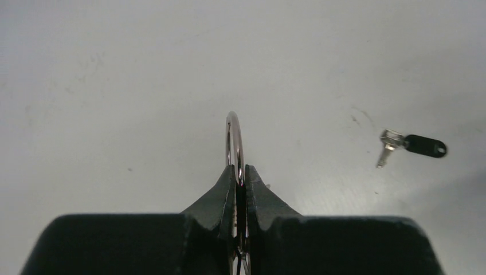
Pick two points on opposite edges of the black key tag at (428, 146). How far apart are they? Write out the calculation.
Real size ≈ 4.9 cm
Edge pixels: (403, 141), (446, 151)
Apparent size = √((446 - 403)² + (151 - 141)²) = 44 px
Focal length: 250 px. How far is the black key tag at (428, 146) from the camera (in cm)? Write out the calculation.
Distance = focal length × real size / apparent size = 250 × 4.9 / 44 = 27.8 cm
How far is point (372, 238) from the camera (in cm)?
3.2
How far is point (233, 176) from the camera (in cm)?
12.1
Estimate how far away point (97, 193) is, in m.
0.337
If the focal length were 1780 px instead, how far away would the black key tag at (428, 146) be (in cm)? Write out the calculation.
Distance = focal length × real size / apparent size = 1780 × 4.9 / 44 = 198.2 cm
